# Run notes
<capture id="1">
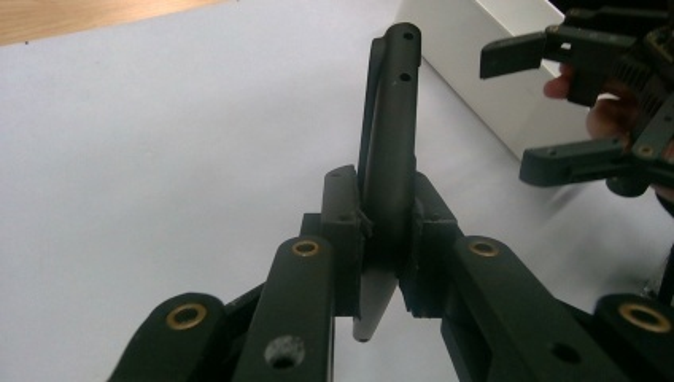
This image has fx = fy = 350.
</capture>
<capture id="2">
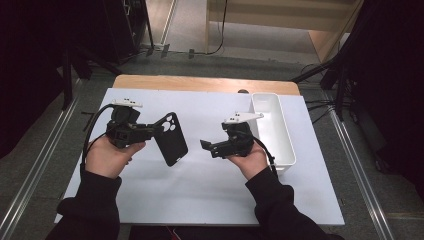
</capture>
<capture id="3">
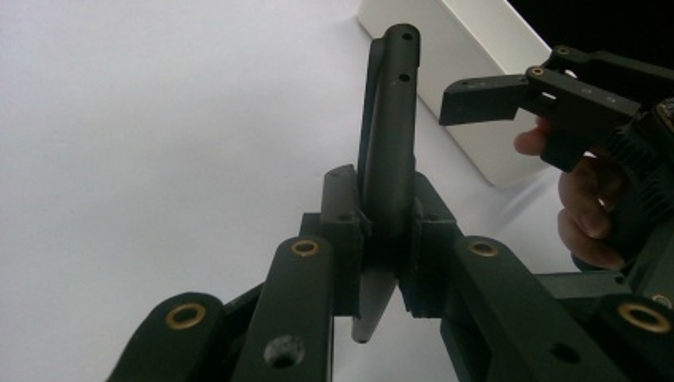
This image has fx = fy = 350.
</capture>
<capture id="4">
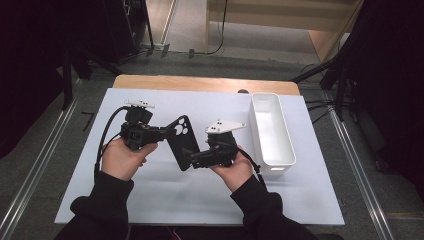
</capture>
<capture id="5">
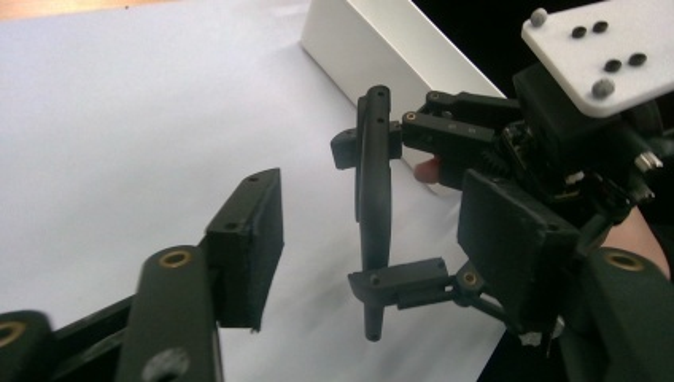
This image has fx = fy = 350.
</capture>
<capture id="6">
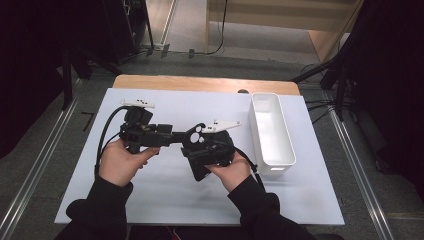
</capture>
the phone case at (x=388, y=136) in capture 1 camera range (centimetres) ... 9.7
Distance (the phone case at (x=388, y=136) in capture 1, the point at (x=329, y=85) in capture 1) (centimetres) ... 28.1
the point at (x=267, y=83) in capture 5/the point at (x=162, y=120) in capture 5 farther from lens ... point at (x=267, y=83) in capture 5
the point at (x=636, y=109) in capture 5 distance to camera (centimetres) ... 11.7
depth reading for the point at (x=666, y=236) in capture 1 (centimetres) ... 38.6
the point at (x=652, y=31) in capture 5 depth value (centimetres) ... 11.8
